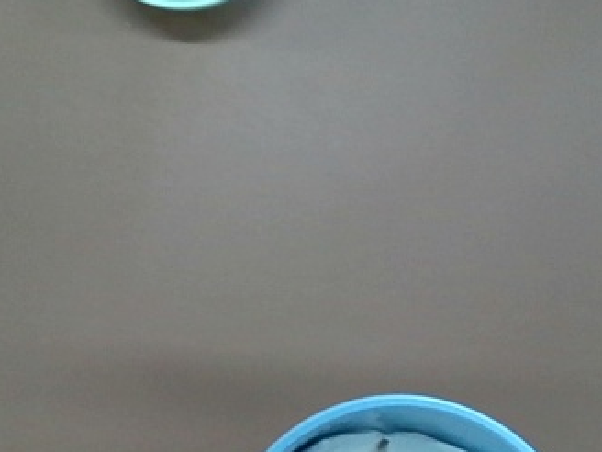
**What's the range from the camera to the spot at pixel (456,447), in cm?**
16.4 cm

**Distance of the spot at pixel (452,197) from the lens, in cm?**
49.7 cm

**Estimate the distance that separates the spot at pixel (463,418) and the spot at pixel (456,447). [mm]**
13 mm

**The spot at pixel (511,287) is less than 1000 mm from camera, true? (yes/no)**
yes

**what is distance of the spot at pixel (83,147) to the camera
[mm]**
483 mm

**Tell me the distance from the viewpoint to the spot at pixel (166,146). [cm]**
48.6 cm

